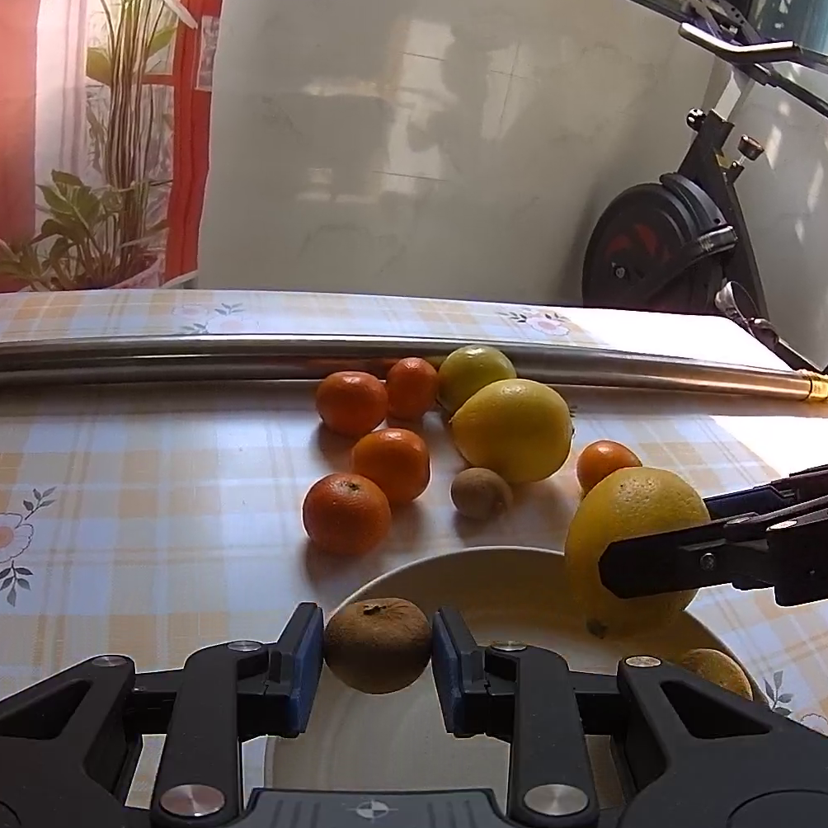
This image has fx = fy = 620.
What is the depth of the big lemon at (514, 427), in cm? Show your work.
Physical size ~ 6.0 cm
Opposite edges: (464, 404), (568, 453)
Size in the image = sqrt((568 - 464)**2 + (453 - 404)**2) = 115 px
Distance from the camera = focal length * physical size / size in the image = 620 * 6.0 / 115 = 32.3 cm
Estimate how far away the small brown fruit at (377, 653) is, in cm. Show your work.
Physical size ~ 2.1 cm
Opposite edges: (377, 599), (377, 693)
Size in the image = 693 - 599 = 94 px
Distance from the camera = focal length * physical size / size in the image = 620 * 2.1 / 94 = 13.9 cm
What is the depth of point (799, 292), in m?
1.119
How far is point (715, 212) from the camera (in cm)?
104.4
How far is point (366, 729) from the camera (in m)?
0.200
